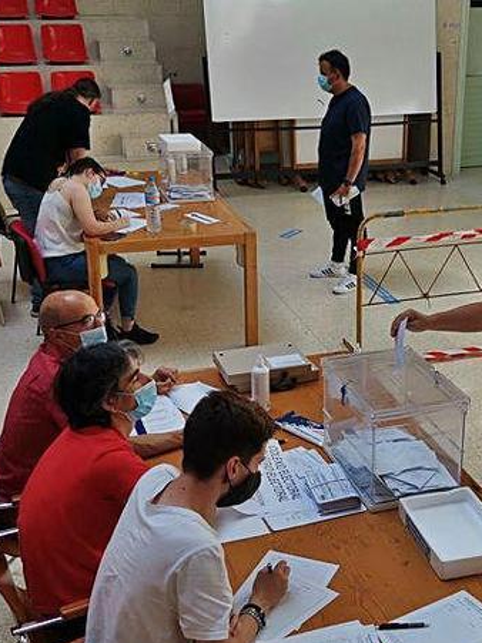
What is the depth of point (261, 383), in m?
3.242
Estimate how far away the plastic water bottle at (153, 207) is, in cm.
573.8
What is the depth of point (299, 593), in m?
2.309
